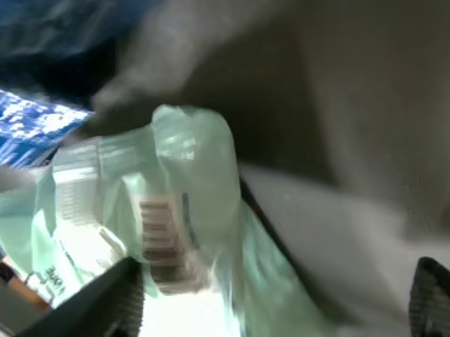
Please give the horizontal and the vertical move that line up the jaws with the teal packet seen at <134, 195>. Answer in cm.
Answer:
2.9 cm to the left, 2.4 cm up
